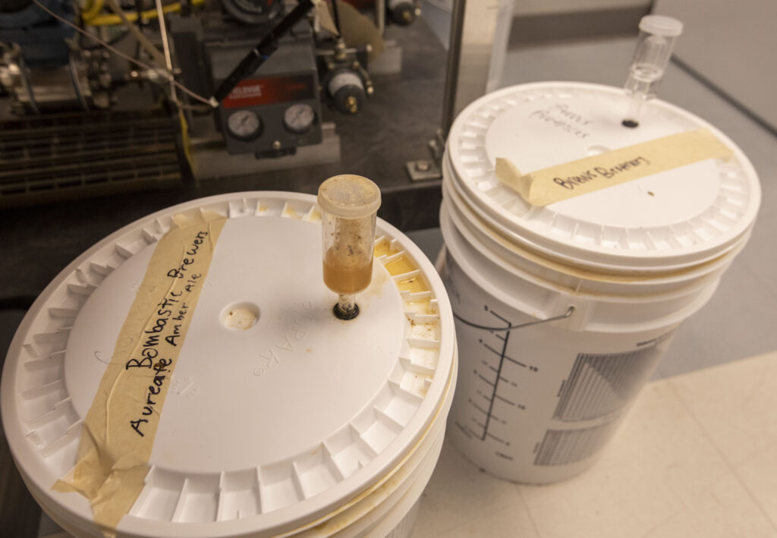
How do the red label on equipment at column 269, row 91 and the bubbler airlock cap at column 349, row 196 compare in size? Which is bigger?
the red label on equipment
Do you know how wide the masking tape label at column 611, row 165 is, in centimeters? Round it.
roughly 3 centimetres
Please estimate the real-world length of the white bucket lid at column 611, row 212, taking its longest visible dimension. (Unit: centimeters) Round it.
roughly 30 centimetres
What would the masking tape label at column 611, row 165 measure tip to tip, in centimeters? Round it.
roughly 22 centimetres
